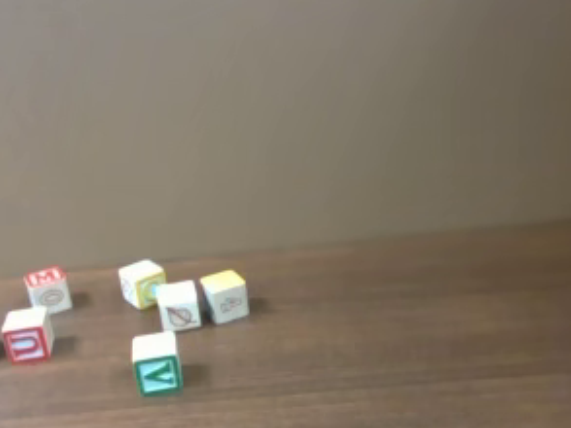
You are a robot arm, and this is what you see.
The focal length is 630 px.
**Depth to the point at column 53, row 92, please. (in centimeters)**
about 56.8 cm

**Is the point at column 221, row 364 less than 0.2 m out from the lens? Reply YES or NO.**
NO

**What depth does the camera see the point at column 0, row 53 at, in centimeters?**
about 55.2 cm

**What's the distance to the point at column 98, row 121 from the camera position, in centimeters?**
about 58.1 cm

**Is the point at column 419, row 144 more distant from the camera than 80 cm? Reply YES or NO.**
NO

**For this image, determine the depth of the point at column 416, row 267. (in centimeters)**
about 58.0 cm

